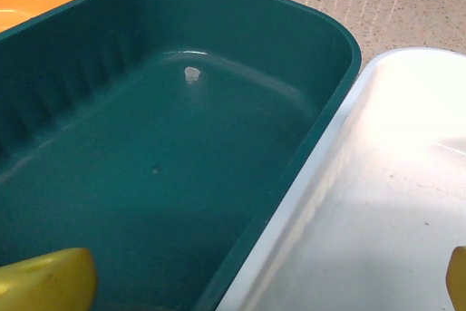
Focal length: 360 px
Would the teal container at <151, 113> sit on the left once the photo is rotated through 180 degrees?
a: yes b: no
b
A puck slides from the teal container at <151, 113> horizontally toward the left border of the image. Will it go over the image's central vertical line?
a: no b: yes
a
